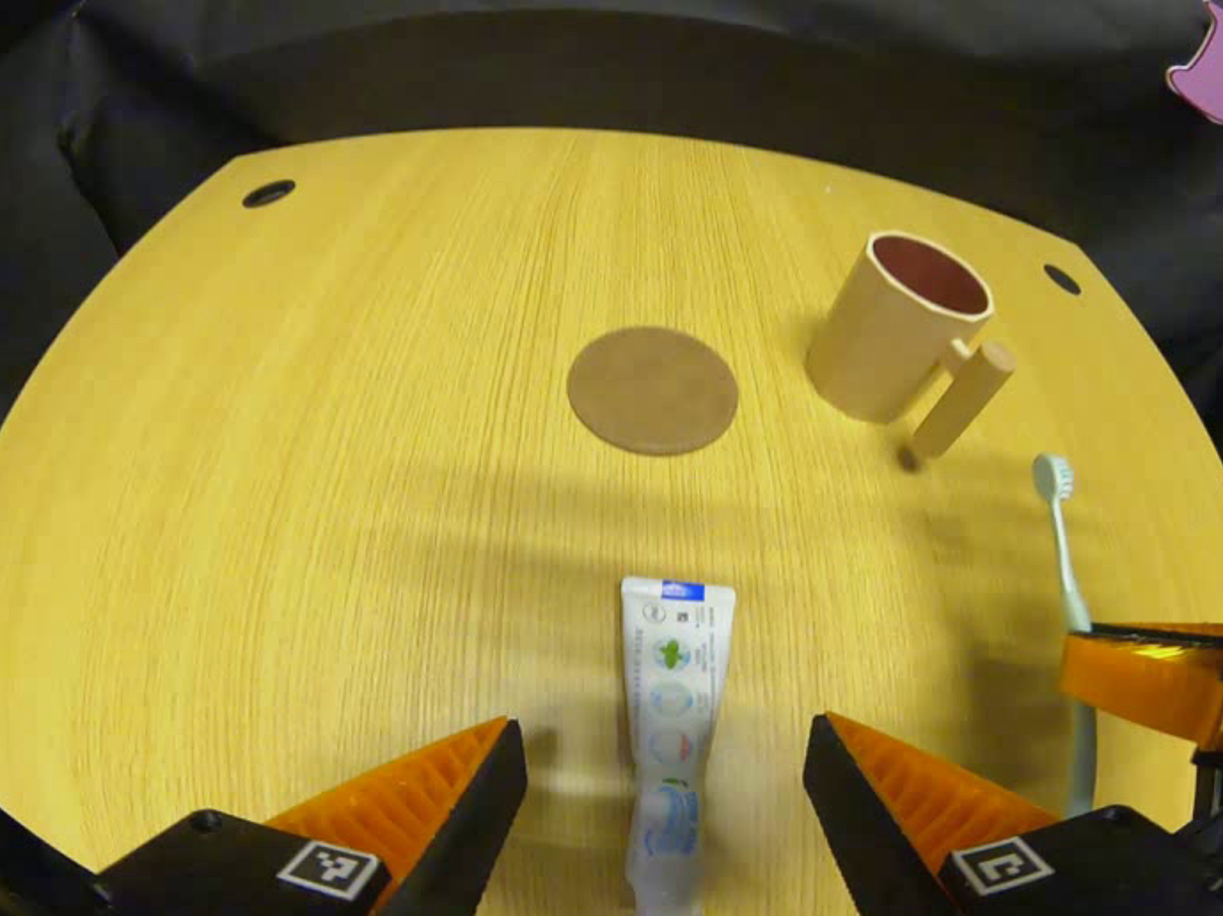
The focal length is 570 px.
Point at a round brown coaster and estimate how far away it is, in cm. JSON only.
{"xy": [655, 391], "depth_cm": 29.2}
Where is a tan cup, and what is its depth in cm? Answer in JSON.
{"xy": [897, 327], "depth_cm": 25.0}
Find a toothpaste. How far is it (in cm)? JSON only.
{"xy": [673, 742], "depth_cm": 19.7}
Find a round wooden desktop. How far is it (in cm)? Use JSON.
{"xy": [251, 567], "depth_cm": 21.2}
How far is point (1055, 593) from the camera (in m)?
0.276
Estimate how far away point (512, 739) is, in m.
0.142
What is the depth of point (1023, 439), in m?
0.332
